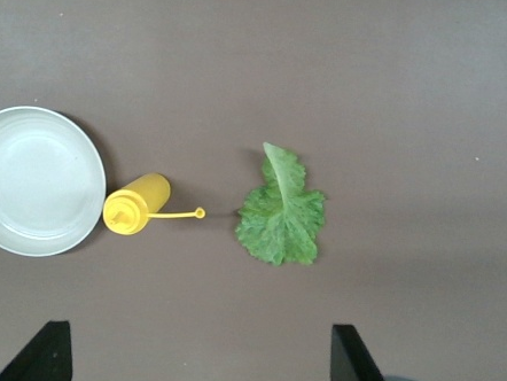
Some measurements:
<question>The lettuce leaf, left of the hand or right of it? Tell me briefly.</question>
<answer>That's right.</answer>
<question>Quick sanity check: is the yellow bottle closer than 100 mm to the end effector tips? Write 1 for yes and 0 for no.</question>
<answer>0</answer>
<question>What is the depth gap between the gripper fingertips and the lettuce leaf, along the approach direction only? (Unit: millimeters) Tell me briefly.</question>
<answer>409 mm in the pointing direction.</answer>
